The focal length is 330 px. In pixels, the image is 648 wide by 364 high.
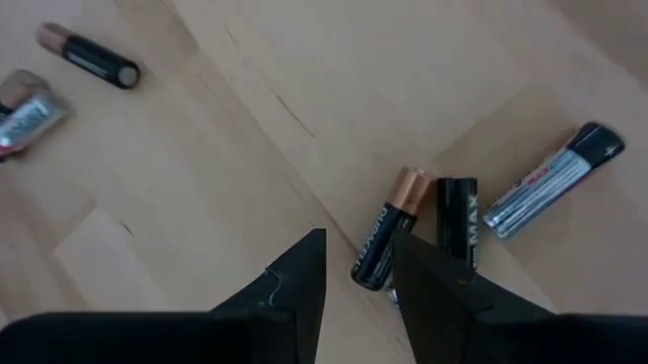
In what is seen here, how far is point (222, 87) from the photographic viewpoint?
0.479ft

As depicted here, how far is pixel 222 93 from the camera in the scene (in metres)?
0.146

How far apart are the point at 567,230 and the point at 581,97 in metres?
0.047

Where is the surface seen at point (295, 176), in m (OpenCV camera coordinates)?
(-0.013, -0.003, 0.140)

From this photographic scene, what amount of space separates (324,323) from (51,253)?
15.1 centimetres

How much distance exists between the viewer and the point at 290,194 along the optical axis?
0.141 meters

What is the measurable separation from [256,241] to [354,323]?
55mm

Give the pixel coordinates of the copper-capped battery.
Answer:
[390,232]

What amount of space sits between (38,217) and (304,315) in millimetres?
186

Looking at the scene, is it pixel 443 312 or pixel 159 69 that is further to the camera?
pixel 159 69

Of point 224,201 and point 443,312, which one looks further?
point 224,201

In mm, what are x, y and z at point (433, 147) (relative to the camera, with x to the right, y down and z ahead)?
(41, -14, 127)

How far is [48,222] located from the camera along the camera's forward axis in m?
0.173

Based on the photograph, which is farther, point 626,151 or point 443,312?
point 626,151

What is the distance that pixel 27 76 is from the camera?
0.162m

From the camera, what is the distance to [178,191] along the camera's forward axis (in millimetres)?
154

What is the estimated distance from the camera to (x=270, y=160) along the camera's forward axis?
14.3 cm

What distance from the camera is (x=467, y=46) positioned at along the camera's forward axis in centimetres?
12.2
